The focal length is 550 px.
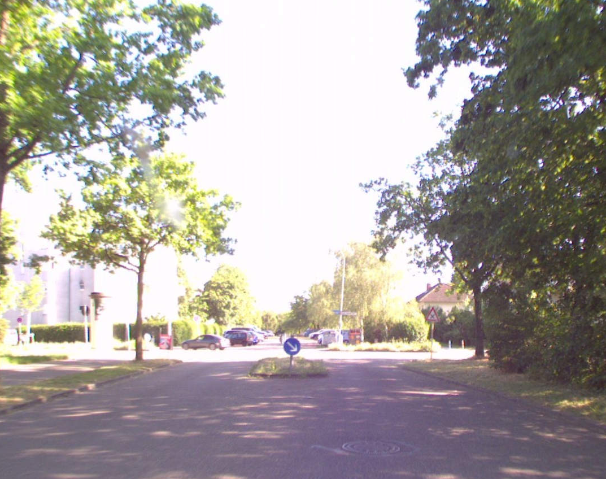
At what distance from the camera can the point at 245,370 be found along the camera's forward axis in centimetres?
2132

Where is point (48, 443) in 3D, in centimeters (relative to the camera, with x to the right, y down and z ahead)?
(-363, 289, 764)

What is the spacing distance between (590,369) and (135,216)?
20.8m

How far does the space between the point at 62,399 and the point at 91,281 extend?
6436 centimetres

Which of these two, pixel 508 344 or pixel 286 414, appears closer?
pixel 286 414

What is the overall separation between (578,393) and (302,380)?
7.82 m

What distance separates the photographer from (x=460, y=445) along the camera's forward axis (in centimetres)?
699

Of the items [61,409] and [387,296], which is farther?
[387,296]

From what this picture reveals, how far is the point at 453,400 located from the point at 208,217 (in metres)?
15.6

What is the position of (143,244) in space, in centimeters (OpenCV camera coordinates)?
(-725, 35, 2576)

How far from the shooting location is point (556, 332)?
1481cm

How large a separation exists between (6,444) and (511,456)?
6981mm

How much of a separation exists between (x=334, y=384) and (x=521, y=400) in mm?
5521

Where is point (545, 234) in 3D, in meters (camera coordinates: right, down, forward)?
(5.42, -0.08, 12.15)

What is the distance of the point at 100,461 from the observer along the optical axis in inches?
253

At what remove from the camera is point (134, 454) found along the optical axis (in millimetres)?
6654

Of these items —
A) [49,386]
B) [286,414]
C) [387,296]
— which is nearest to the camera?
[286,414]

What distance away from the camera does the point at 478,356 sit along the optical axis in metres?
25.0

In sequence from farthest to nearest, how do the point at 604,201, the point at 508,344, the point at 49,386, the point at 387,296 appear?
the point at 387,296 > the point at 508,344 > the point at 49,386 > the point at 604,201

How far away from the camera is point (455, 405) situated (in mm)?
11074

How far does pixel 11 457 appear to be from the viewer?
6.78 meters

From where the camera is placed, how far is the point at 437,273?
95.3 ft

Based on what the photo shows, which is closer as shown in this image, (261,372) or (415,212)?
(261,372)
